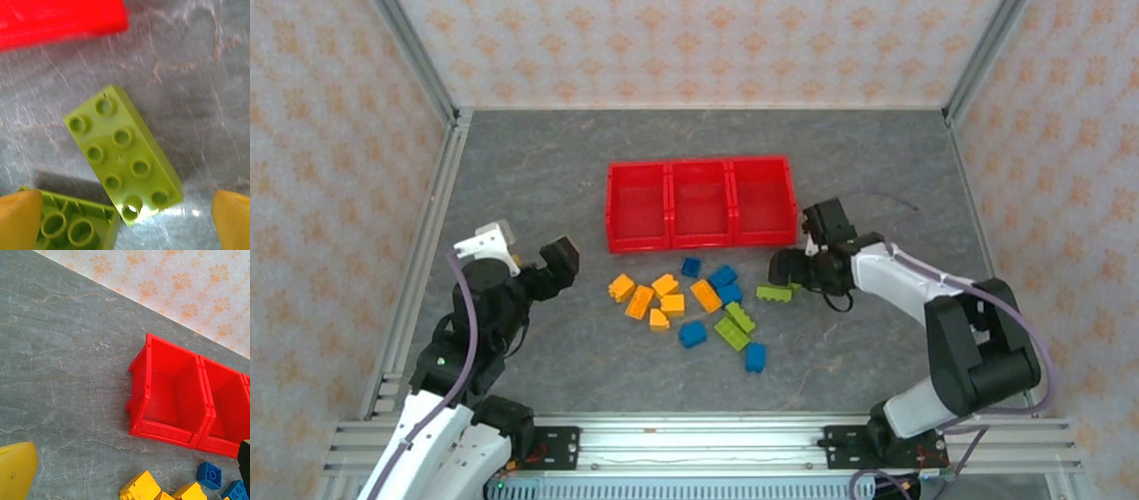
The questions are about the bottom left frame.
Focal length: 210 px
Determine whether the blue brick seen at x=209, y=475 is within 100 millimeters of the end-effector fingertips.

Nope.

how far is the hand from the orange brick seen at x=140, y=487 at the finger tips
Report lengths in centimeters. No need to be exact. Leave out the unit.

20

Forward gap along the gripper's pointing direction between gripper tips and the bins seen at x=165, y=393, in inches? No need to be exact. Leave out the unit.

12

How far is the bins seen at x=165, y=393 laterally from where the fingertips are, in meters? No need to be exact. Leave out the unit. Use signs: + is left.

-0.06

